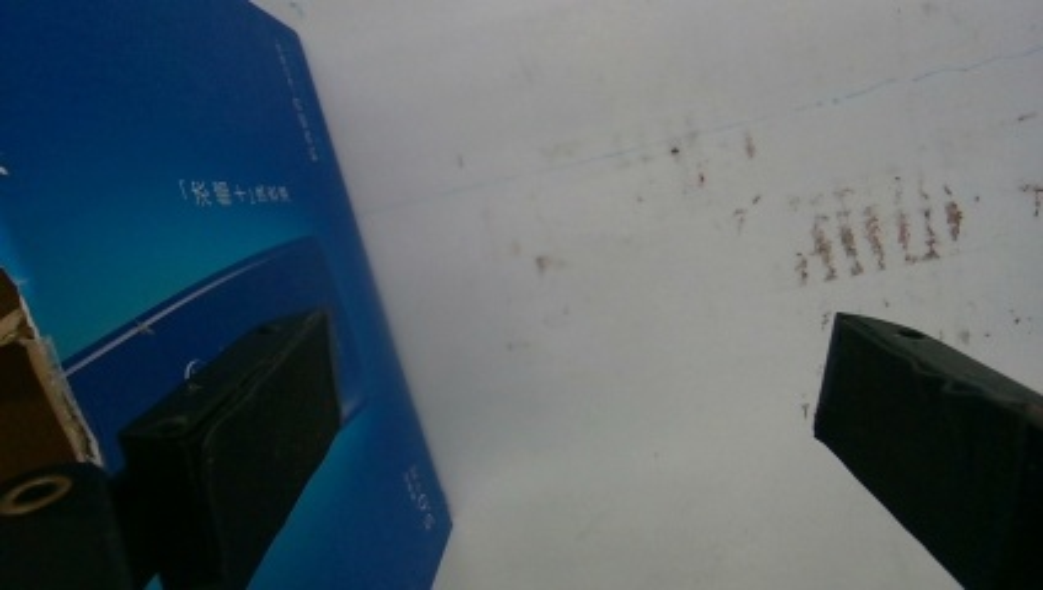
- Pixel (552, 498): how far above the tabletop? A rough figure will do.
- 0mm
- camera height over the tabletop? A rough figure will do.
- 244mm
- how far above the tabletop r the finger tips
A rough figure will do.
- 134mm
